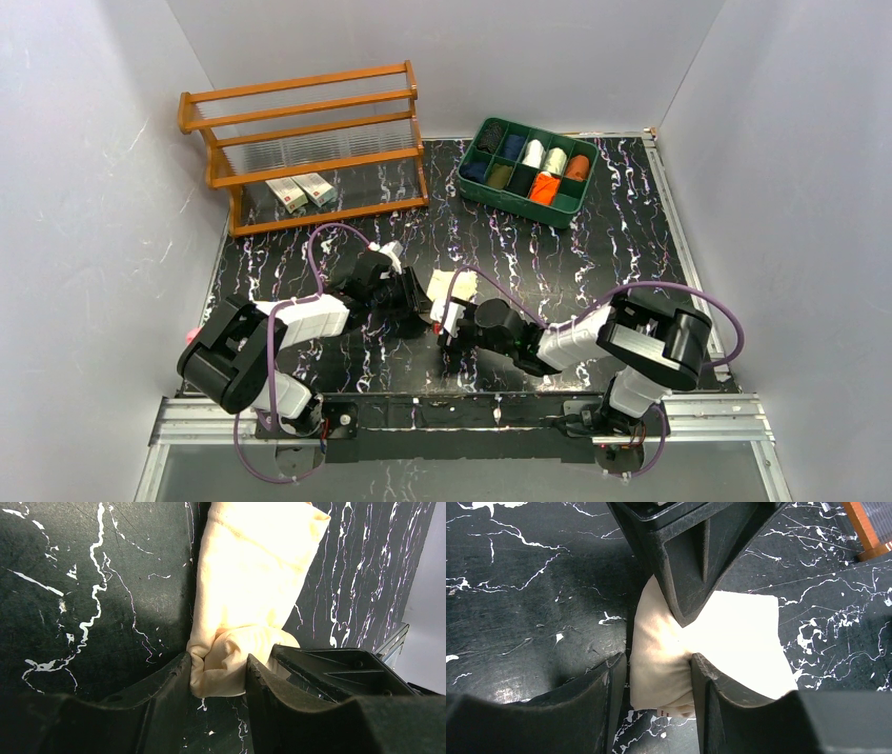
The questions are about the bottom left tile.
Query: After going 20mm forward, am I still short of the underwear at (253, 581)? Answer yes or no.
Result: Yes.
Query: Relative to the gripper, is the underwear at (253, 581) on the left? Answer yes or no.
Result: No.
